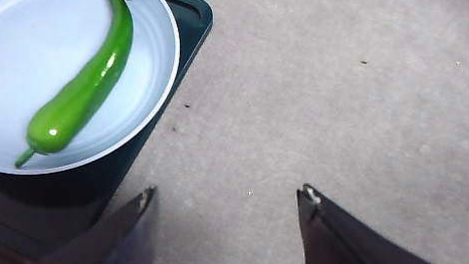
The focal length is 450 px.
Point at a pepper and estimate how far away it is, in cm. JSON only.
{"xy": [64, 115], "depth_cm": 33.2}
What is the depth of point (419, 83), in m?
0.41
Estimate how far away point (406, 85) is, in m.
0.40
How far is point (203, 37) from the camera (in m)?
0.42
